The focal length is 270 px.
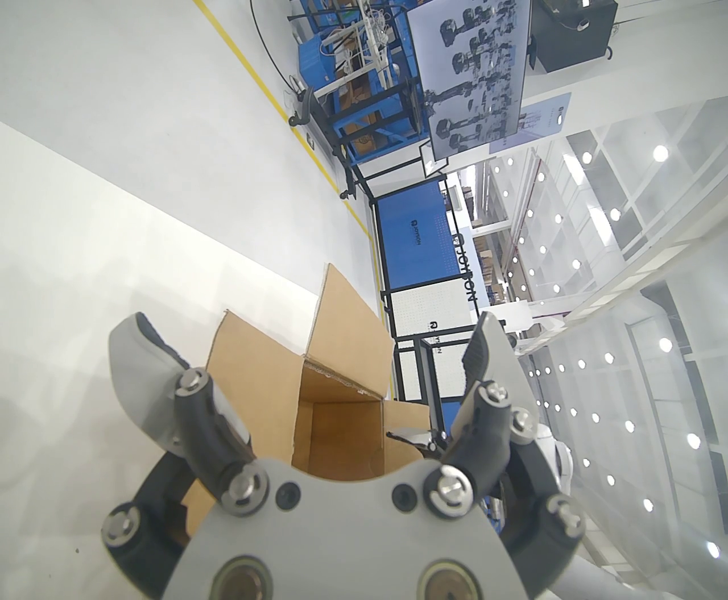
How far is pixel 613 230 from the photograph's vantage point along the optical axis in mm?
3539

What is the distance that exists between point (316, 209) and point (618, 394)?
5.264m

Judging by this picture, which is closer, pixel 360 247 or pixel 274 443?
pixel 274 443

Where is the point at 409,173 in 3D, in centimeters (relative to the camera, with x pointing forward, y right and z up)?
(352.0, 80.5, 171.3)

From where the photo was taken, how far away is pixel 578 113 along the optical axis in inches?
104.57

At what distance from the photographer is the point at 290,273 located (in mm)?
1737

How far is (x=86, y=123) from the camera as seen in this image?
81.2 centimetres

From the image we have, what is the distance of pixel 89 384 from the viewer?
0.240m

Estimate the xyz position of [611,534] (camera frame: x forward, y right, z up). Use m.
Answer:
(3.835, 4.238, -3.693)

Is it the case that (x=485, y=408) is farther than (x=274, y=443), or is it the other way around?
(x=274, y=443)

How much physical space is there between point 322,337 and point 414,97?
2722 millimetres

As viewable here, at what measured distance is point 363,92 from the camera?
2.649m

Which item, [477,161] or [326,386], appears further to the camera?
[477,161]

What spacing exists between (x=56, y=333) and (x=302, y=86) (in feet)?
10.077

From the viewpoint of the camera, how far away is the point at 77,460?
0.219 metres

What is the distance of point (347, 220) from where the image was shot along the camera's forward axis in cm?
290.2

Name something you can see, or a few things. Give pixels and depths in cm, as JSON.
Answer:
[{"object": "box", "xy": [335, 421], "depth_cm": 52.0}]

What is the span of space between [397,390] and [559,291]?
376.4cm
